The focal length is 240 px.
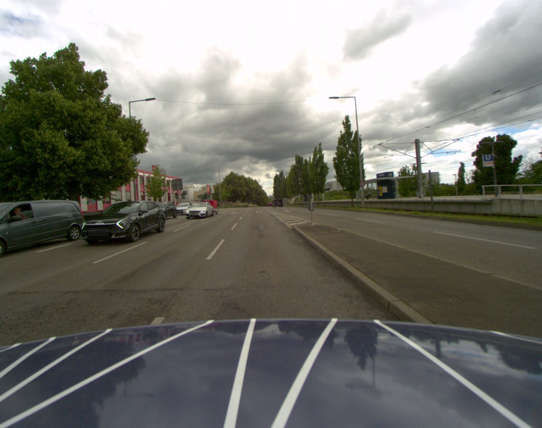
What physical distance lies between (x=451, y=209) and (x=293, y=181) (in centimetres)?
2974

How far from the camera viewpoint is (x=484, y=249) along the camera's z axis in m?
7.36

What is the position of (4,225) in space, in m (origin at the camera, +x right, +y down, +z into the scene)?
(-8.66, 0.37, 7.21)

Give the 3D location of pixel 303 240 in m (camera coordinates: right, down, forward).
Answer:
(1.14, 0.94, 8.84)

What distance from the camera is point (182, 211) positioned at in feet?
91.1

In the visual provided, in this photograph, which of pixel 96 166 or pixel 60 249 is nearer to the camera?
pixel 60 249

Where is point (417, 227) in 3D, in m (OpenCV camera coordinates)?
(6.80, 0.61, 11.86)

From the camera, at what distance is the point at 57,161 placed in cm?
1129

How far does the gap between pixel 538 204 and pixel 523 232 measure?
8.51 meters

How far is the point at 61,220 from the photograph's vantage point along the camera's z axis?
9.36 metres

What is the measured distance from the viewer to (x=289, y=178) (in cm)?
5918

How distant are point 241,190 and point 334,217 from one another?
57450 millimetres

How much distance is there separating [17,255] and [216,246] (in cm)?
718

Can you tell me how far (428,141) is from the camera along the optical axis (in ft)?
87.3

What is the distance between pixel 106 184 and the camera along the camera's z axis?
1712 cm

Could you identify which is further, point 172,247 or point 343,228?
point 343,228

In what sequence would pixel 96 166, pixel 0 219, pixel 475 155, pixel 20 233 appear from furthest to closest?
pixel 475 155
pixel 96 166
pixel 20 233
pixel 0 219

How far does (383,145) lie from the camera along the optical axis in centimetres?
2625

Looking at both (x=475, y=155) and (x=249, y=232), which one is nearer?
(x=249, y=232)

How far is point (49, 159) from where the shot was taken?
11.1 metres

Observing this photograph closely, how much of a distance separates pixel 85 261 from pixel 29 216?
12.2 feet

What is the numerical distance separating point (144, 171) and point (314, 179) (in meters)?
31.1

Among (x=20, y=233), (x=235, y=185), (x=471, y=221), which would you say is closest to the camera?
(x=20, y=233)
